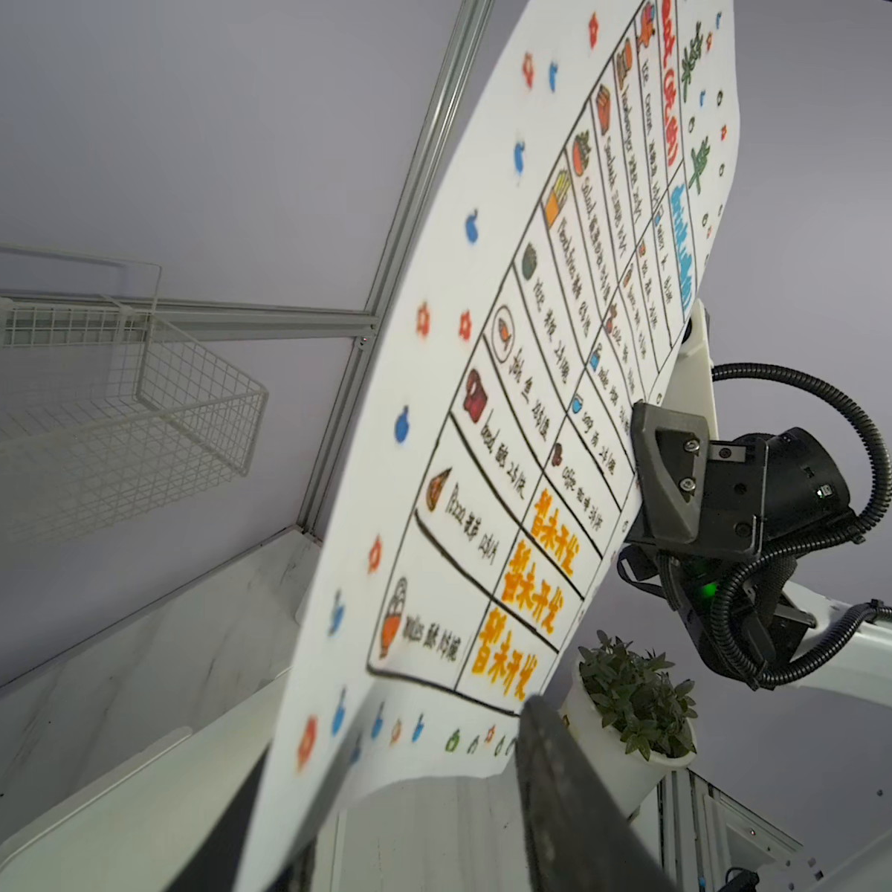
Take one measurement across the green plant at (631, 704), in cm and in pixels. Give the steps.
Real size ≈ 10.0 cm
Opposite edges: (610, 725), (667, 671)
Size in the image = √((667 − 610)² + (725 − 671)²) = 79 px
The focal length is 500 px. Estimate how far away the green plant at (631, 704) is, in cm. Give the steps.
Distance = focal length × real size ÷ size in the image = 500 × 10.0 ÷ 79 = 63.3 cm
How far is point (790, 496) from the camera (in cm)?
32.0
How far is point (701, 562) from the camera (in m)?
0.341
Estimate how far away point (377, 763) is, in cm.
10.5
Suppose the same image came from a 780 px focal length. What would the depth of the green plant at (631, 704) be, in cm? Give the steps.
Distance = focal length × real size ÷ size in the image = 780 × 10.0 ÷ 79 = 98.7 cm
